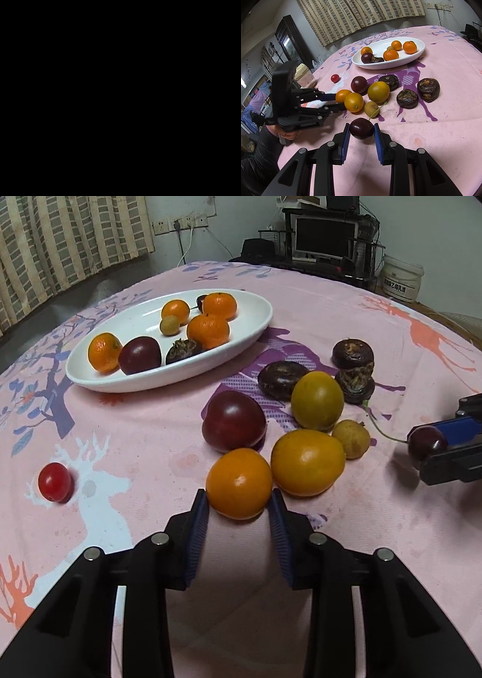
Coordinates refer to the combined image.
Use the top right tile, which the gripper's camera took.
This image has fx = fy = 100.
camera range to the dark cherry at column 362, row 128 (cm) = 10.6
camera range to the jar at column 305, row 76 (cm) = 36.0
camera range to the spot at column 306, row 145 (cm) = 17.5
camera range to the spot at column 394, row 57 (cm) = 22.8
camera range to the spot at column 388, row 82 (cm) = 17.8
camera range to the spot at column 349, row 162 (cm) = 11.8
